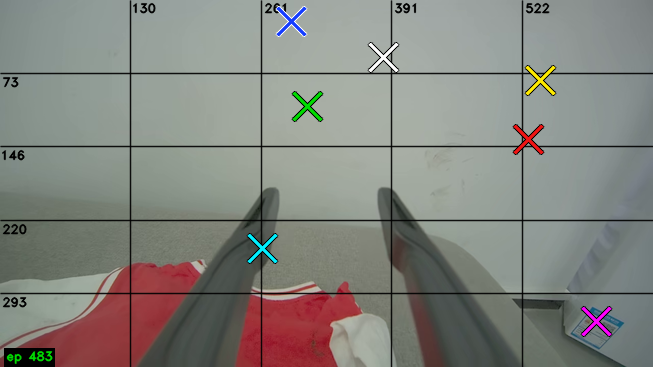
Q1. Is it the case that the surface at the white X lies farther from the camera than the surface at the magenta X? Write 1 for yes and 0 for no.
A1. 0

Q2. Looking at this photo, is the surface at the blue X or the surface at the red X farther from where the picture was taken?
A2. the surface at the red X

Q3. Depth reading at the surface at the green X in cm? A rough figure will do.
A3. 54 cm

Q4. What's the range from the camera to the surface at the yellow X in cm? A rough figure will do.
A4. 52 cm

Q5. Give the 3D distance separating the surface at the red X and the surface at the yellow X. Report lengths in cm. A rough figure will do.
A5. 13 cm

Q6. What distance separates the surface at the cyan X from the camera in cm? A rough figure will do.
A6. 9 cm

